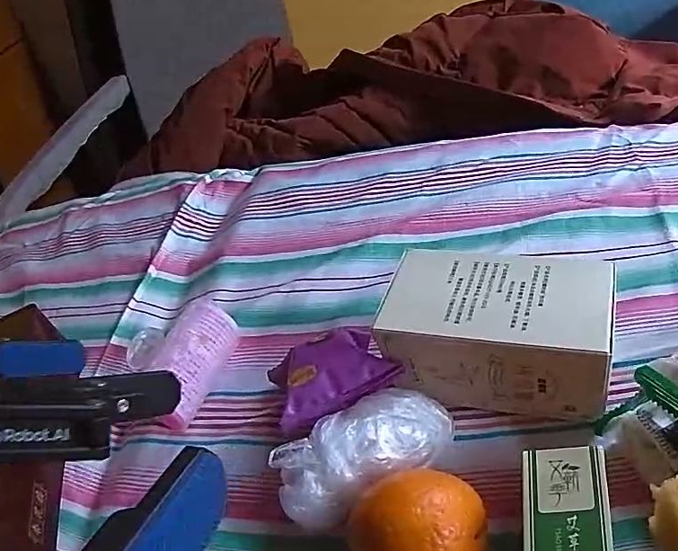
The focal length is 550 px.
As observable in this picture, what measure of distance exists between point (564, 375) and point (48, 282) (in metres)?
0.438

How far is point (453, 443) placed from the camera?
230mm

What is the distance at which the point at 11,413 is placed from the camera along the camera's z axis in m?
0.153

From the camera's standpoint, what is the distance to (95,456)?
0.570 feet

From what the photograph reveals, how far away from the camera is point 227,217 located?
1.420 ft

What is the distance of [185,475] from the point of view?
106 millimetres

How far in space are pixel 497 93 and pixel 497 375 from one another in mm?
299

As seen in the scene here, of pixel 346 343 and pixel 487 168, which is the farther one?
pixel 487 168

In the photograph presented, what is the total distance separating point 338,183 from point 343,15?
1.890ft

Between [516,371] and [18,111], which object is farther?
[18,111]

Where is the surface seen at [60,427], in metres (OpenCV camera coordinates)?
(-0.097, 0.049, 0.167)

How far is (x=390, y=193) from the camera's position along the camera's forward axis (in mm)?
376

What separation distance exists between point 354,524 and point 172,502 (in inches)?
3.96

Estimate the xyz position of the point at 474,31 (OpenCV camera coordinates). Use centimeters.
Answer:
(12.2, -23.7, 48.5)

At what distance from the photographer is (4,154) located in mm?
1200

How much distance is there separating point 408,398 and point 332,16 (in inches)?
31.58

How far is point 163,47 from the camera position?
969 mm

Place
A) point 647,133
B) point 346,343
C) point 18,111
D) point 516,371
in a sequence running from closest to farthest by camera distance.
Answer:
point 516,371, point 346,343, point 647,133, point 18,111

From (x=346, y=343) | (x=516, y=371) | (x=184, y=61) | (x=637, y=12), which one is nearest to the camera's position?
(x=516, y=371)

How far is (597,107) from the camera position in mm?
435

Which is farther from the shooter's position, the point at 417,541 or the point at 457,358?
the point at 457,358

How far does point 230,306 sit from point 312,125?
234 millimetres

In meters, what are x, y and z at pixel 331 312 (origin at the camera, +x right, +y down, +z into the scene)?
(-0.004, 0.021, 0.312)
